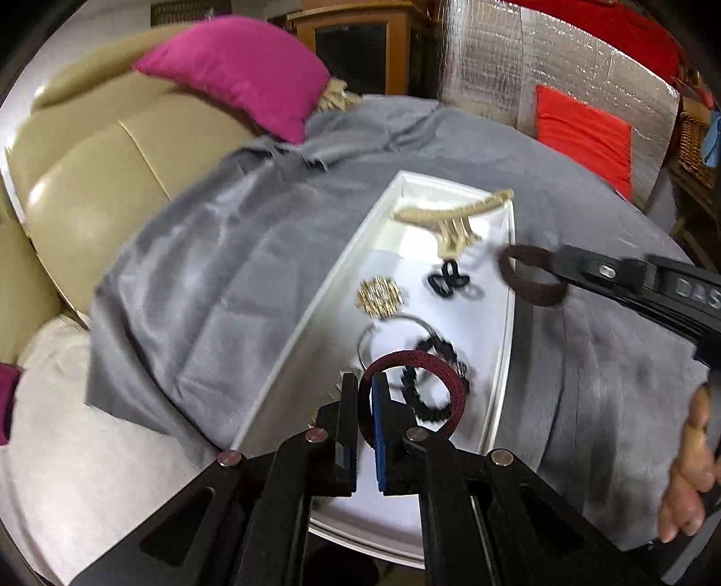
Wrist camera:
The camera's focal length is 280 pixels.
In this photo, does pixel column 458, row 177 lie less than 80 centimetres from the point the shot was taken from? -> yes
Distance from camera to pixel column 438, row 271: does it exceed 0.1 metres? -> yes
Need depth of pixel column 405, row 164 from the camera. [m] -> 0.450 metres
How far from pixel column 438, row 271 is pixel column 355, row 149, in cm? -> 35.8 centimetres
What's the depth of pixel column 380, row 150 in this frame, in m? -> 0.516 metres
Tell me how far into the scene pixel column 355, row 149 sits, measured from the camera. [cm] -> 48.5 centimetres
